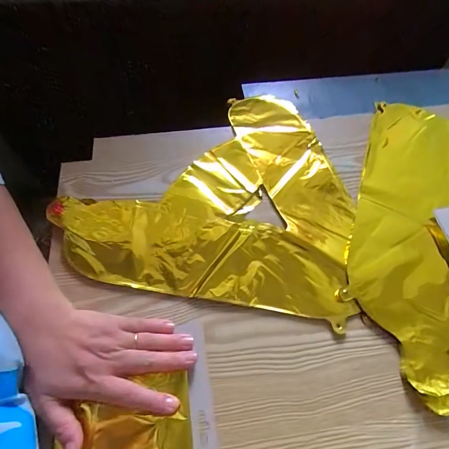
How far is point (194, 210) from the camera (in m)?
0.413
